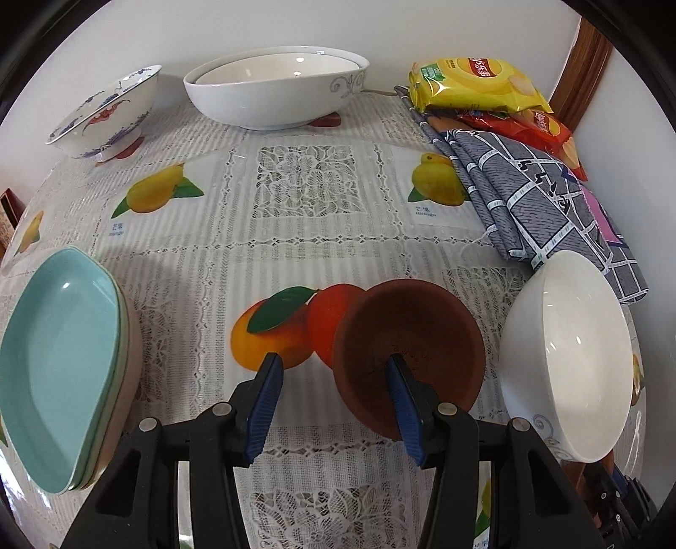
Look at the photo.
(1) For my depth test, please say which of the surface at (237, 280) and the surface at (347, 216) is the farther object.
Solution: the surface at (347, 216)
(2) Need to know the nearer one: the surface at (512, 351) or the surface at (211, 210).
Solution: the surface at (512, 351)
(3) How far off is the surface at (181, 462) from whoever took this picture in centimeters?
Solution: approx. 9.8 centimeters
